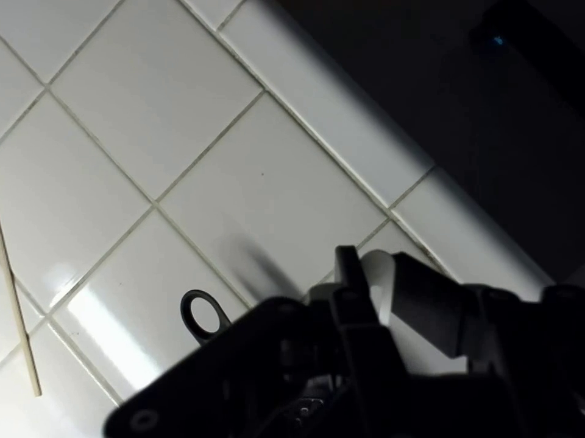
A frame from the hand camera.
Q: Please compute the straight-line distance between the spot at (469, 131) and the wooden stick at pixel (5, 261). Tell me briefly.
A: 1047 mm or so.
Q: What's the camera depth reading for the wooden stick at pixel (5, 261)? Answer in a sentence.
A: I'd say 317 mm.
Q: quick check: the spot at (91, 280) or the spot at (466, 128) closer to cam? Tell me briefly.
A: Should be the spot at (91, 280).
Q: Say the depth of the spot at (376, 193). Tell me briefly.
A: Around 270 mm.
